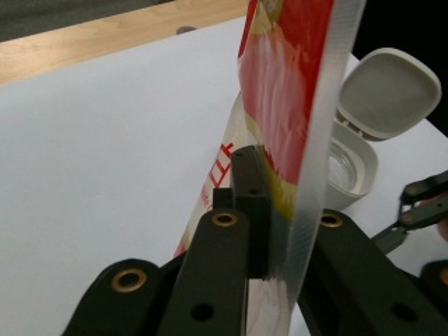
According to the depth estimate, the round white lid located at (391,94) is 265 millimeters from the camera.
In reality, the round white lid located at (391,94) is 76 millimeters wide.
